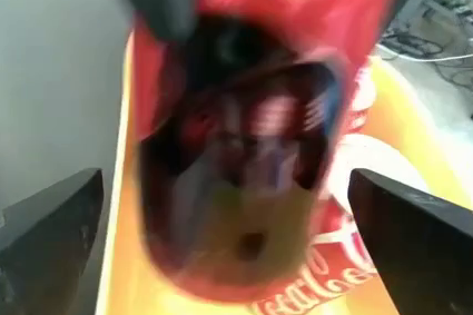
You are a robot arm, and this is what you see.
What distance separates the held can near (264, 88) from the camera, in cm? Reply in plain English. Around 8.3 cm.
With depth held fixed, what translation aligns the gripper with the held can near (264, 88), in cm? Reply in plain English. Translate 0.6 cm right and 3.4 cm up.
